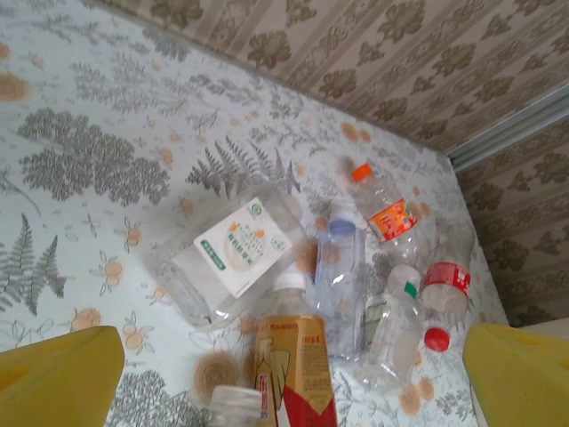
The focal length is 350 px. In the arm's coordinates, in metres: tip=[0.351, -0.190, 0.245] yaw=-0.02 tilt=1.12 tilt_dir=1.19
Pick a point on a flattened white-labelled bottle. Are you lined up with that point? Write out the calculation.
Flattened white-labelled bottle: at (239, 258)
Spot straight below the gripper: (110, 393)
Error right in the image ≈ 0.069 m
Error up in the image ≈ 0.105 m
Image right, in the arm's axes = (cos(yaw), sin(yaw)) = (cos(-0.02), sin(-0.02)) = (1.000, -0.020)
Image up, in the arm's axes = (-sin(yaw), cos(yaw)) = (0.020, 1.000)
Move = error right × image right + error up × image up = 0.069 × (1.000, -0.020) + 0.105 × (0.020, 1.000) = (0.071, 0.104) m
New position = tip + move = (0.351, -0.190) + (0.071, 0.104) = (0.422, -0.086) m
Length of the move = √(0.071² + 0.104²) = 0.126 m
Lined up (within 0.02 m)? 0.126 ≥ 0.02, so no
